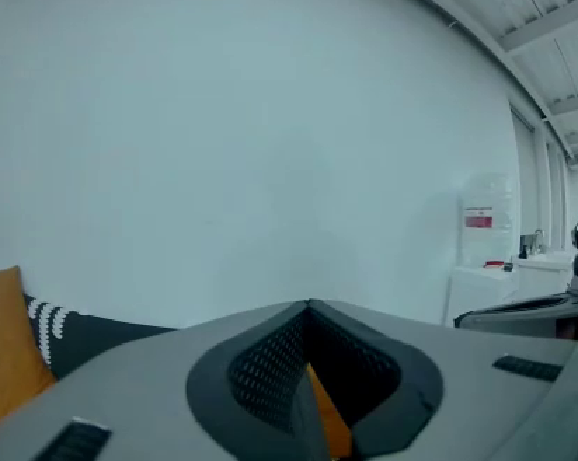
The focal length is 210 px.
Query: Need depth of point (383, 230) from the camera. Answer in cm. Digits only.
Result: 84.3
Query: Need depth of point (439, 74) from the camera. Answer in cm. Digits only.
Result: 91.3
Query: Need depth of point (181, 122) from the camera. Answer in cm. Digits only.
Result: 61.6
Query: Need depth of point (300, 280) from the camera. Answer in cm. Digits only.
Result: 76.3
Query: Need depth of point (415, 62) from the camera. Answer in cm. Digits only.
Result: 85.3
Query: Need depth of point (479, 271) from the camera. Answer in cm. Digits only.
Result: 82.3
